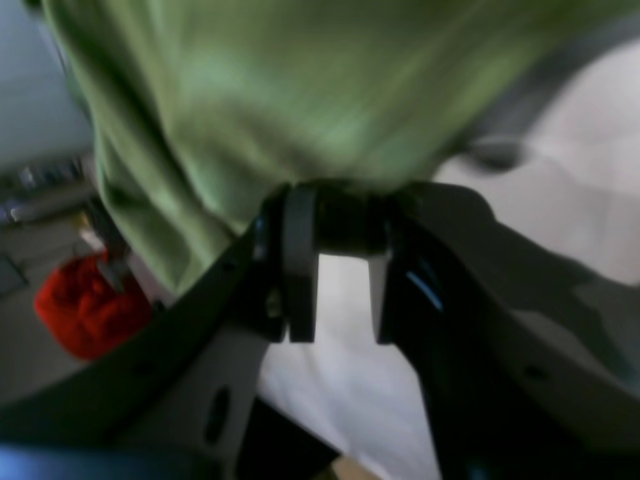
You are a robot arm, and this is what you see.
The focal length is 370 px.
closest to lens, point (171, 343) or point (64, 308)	Point (171, 343)
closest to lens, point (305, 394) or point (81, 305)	Point (305, 394)
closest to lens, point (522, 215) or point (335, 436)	Point (522, 215)
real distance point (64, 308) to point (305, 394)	149.6 centimetres
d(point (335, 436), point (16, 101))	54.9 centimetres
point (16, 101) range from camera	47.7 centimetres
